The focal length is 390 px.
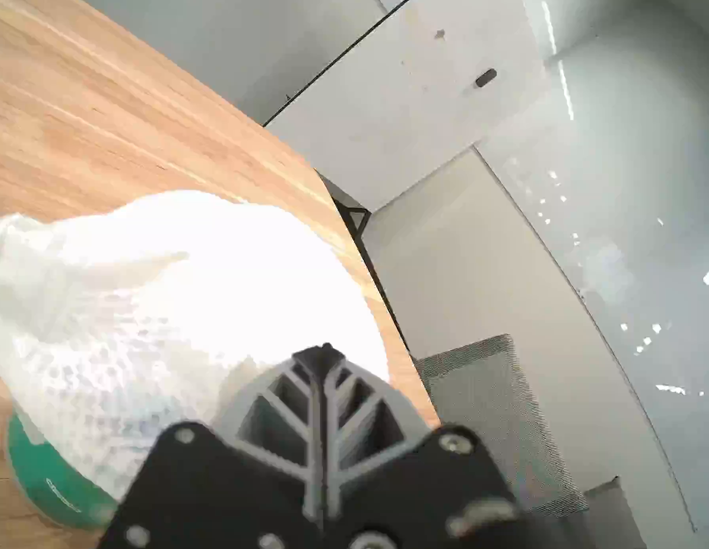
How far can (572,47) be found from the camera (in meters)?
2.62

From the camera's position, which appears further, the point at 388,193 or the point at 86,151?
the point at 388,193

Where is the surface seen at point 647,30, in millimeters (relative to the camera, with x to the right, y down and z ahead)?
(2127, -1700, 2332)

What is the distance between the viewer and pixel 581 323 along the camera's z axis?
2257 millimetres

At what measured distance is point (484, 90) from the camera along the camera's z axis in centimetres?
227.8

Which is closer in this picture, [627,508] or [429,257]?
[627,508]

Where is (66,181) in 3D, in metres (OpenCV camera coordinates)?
(-0.275, -0.088, 0.322)

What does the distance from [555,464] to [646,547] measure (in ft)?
5.62

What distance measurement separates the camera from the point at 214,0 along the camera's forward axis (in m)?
1.57

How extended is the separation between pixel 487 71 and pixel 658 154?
1.20 metres

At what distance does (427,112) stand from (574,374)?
177.8 centimetres

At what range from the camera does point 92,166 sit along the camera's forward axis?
0.36 metres

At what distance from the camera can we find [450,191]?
2.90 m

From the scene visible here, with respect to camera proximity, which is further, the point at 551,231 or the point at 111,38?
the point at 551,231

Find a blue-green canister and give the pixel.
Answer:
(52, 485)

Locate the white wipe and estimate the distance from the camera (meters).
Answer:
[123, 308], 0.095 meters

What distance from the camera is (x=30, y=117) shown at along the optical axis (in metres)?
0.31

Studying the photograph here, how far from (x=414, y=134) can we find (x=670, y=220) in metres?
1.62

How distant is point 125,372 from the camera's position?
93 mm
